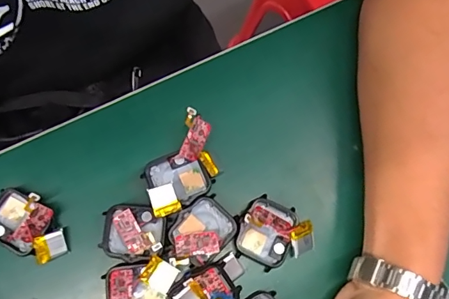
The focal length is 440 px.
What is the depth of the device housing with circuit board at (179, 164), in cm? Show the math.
Edges: (210, 125), (152, 208)
True span ≈ 7.4 cm
Span in the image = √((210 - 152)² + (208 - 125)²) = 101 px
Distance from the camera = focal length × true span / span in the image = 440 × 7.4 / 101 = 32.2 cm
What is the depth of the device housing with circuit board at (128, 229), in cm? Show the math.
Edges: (102, 234), (165, 234)
True span ≈ 4.5 cm
Span in the image = 165 - 102 = 63 px
Distance from the camera = focal length × true span / span in the image = 440 × 4.5 / 63 = 31.4 cm
